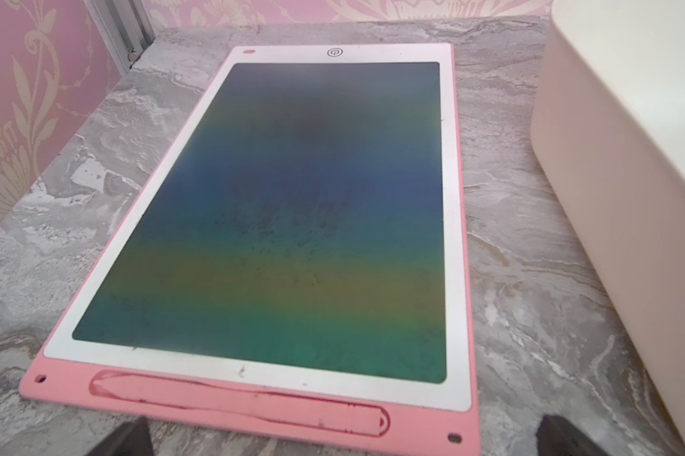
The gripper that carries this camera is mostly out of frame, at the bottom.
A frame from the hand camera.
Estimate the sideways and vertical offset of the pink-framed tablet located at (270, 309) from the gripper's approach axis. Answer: 3.3 cm to the left; 3.3 cm down
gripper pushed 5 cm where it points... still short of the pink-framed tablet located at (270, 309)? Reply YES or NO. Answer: YES
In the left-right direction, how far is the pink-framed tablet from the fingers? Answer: 3.3 cm to the left
